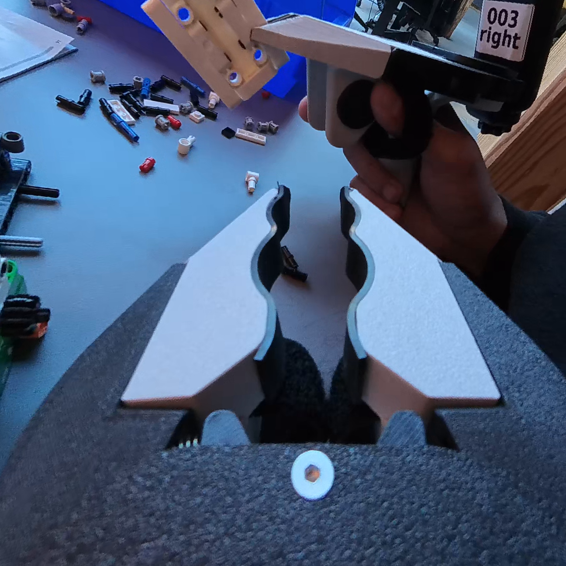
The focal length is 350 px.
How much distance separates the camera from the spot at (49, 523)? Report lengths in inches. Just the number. 2
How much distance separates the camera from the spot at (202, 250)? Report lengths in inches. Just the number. 4
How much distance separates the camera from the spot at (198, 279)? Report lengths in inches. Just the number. 4
